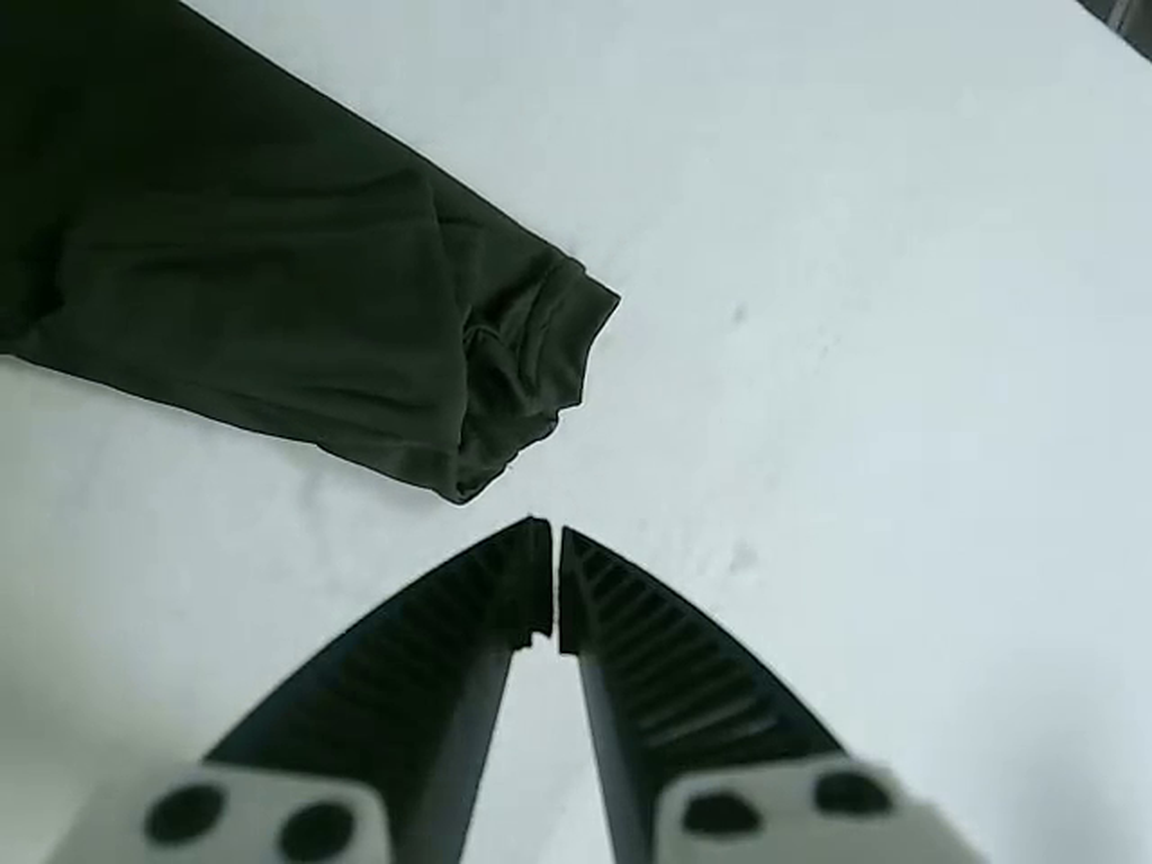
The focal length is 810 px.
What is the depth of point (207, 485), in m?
0.28
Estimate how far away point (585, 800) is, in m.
0.31
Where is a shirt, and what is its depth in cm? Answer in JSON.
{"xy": [236, 269], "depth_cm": 28.1}
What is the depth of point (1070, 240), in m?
0.38
